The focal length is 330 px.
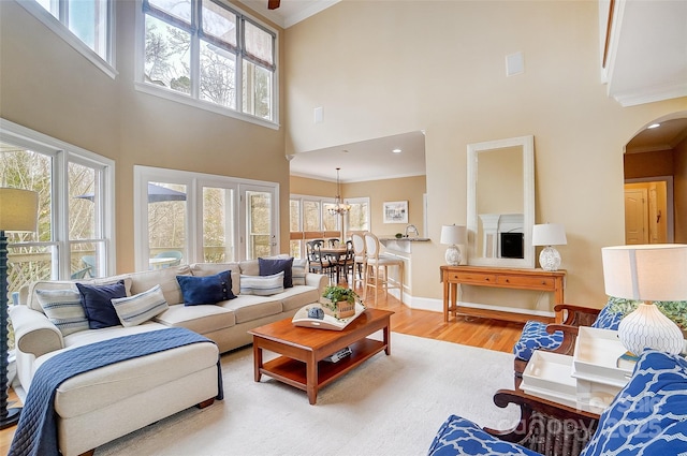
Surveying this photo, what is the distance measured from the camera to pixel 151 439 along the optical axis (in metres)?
2.01

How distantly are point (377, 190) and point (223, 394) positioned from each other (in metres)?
7.91

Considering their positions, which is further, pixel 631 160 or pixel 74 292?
pixel 631 160

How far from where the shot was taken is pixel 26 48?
267 cm

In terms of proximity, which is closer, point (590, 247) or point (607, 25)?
point (607, 25)

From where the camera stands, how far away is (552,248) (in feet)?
13.0

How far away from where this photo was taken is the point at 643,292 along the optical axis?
4.72ft

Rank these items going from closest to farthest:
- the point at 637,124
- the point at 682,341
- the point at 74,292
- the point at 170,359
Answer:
the point at 682,341
the point at 170,359
the point at 74,292
the point at 637,124

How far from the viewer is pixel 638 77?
324cm

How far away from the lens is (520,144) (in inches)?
169

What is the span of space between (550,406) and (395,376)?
67.4 inches

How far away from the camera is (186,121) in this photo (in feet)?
16.4

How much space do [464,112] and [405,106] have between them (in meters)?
0.92

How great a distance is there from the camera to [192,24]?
5148 millimetres

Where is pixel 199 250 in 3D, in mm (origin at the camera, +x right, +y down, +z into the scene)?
(-2244, 350, 5109)

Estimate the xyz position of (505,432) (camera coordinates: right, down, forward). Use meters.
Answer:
(0.66, 0.84, 1.35)

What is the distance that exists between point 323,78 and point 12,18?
4227 millimetres

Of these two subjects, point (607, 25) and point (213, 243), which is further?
point (213, 243)

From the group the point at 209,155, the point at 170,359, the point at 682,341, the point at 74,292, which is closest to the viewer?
the point at 682,341

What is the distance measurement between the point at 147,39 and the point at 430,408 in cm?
564

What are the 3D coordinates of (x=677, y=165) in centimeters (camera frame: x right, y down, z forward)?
(575, -107, 565)

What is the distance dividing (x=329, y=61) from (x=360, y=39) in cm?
68

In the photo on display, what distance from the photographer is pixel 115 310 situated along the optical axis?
9.41 ft
